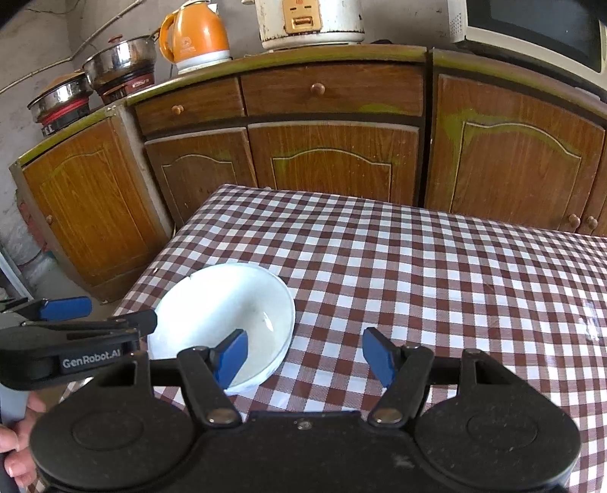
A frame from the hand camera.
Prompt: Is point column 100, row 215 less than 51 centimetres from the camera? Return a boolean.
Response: false

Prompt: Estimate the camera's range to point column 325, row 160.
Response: approximately 56 centimetres

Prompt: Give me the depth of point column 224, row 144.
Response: approximately 61 centimetres

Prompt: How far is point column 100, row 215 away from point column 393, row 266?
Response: approximately 89 centimetres

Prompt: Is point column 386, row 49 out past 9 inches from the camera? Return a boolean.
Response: true

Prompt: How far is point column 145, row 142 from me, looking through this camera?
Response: approximately 68 centimetres

